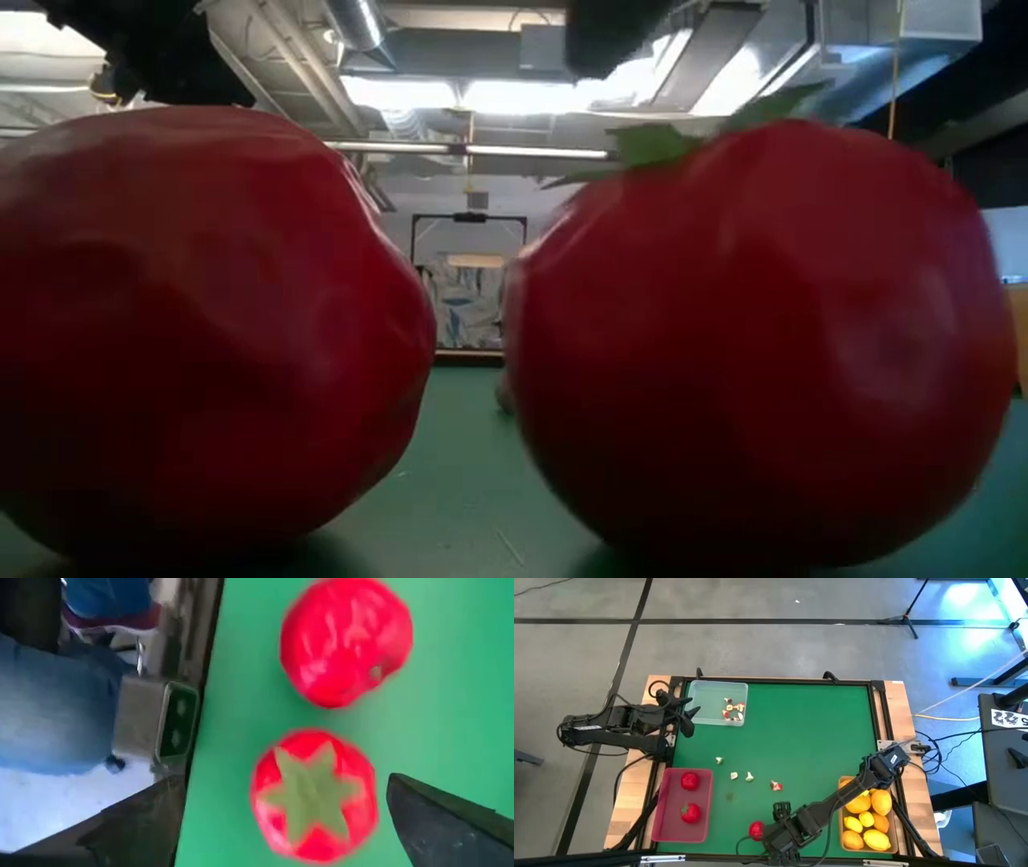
| tool-frame move to the small grey box at [161, 722] | Left 2.4 inches, up 0.3 inches and forward 2.3 inches |
